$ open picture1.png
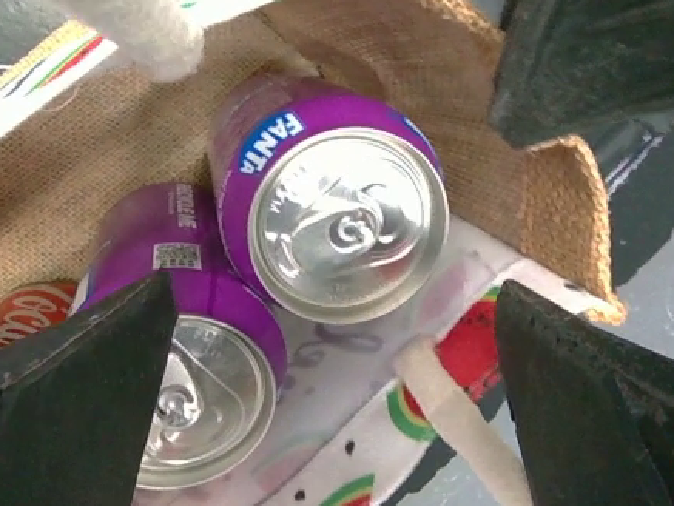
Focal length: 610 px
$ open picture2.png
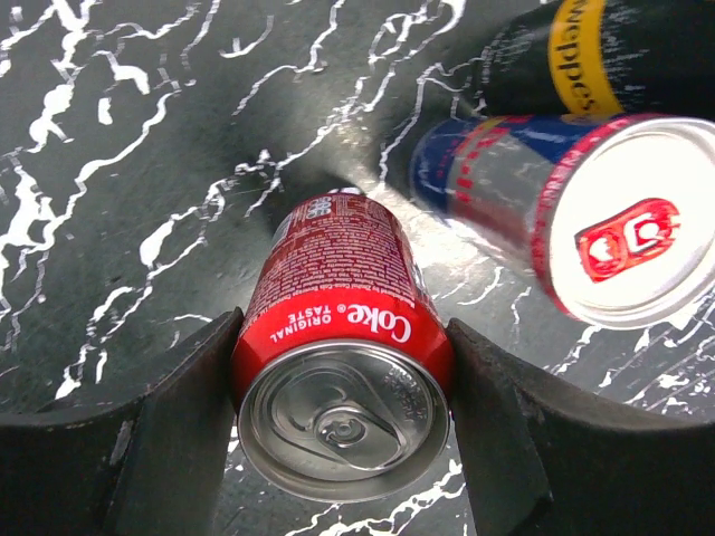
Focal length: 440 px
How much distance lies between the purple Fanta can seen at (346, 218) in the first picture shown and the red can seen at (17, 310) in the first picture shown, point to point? 14.4cm
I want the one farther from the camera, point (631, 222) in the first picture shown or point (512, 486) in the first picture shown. point (631, 222) in the first picture shown
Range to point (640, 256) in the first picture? 33.4cm
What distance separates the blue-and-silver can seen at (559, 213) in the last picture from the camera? 10.0cm
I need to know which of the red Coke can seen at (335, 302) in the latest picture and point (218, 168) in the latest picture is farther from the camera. point (218, 168) in the latest picture
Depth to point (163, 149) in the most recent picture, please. 20.6cm
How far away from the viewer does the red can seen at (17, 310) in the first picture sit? 22.5cm
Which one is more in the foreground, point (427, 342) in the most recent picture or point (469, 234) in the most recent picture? point (427, 342) in the most recent picture
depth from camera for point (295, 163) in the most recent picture 21.6cm
